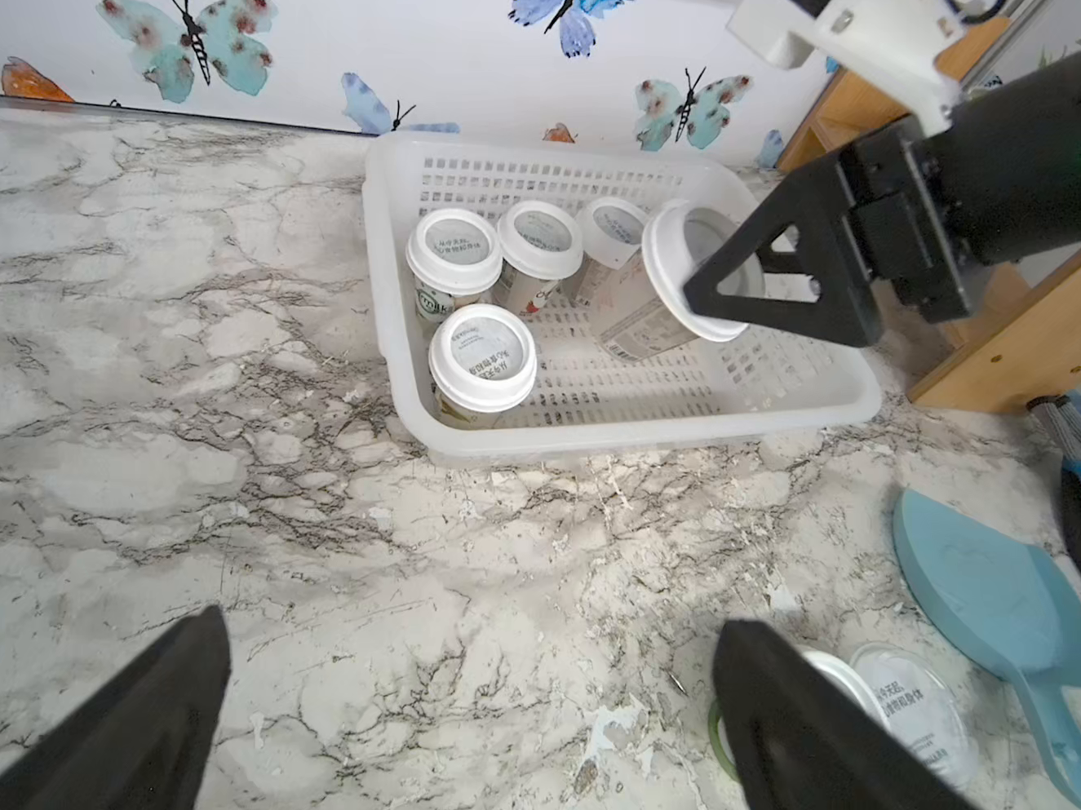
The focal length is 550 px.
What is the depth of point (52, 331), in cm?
38.2
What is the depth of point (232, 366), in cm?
39.7
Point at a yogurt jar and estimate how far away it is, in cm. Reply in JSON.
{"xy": [480, 349], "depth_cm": 34.6}
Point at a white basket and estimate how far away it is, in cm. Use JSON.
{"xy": [764, 382], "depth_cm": 43.5}
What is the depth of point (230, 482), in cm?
35.1
